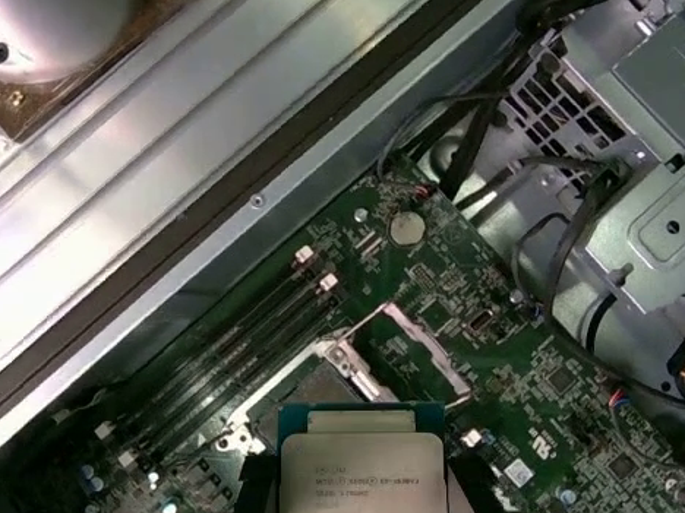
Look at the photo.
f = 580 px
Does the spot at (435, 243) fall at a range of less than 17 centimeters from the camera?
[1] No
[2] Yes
[1] No
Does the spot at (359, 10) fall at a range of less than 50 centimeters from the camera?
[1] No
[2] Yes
[2] Yes
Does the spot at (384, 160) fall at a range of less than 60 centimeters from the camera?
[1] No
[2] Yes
[2] Yes
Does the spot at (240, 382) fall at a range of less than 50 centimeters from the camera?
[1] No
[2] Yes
[2] Yes
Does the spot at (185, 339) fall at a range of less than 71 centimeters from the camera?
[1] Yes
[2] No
[1] Yes
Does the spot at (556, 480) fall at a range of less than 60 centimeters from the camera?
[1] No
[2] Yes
[2] Yes
